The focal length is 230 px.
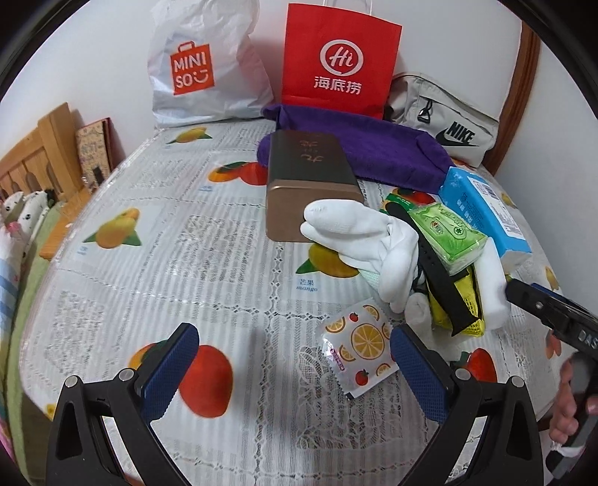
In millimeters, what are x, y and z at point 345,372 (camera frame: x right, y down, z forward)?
(36, 80, 147)

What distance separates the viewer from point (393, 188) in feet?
0.961

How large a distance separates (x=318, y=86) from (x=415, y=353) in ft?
1.601

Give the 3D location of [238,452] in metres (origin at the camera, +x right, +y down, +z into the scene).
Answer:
(-0.037, 0.125, 0.106)

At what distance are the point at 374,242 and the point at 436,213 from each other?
0.084 meters

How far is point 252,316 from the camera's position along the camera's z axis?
166 millimetres

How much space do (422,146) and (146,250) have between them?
0.515 meters

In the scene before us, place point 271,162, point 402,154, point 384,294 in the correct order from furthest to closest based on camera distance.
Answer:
point 402,154
point 271,162
point 384,294

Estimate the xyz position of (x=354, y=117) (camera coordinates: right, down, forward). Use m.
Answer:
(0.121, -0.289, 0.392)

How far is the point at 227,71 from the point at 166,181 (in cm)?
22.6

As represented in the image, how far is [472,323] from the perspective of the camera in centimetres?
14.5

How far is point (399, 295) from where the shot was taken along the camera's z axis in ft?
0.508

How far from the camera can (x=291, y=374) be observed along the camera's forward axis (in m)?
0.144

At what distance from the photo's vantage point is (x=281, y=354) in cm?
15.2

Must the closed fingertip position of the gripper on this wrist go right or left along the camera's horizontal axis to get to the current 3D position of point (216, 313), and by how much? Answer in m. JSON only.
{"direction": "left", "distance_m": 0.060}

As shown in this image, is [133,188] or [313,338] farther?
[133,188]

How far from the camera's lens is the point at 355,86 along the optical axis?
360mm

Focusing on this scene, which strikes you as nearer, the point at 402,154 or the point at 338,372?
the point at 338,372

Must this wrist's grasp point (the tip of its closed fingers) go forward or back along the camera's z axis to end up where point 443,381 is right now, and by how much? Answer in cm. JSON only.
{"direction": "back", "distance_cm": 7.1}

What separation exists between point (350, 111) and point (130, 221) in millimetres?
455

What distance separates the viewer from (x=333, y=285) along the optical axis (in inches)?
7.49

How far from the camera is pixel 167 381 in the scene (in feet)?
0.232

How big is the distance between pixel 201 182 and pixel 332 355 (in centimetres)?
24.4

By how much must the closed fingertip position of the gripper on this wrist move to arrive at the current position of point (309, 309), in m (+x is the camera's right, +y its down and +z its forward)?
(0.011, 0.004, 0.044)

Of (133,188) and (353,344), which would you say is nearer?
(353,344)

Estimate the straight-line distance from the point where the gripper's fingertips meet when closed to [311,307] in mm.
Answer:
47

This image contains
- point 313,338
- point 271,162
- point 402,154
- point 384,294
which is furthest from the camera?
point 402,154
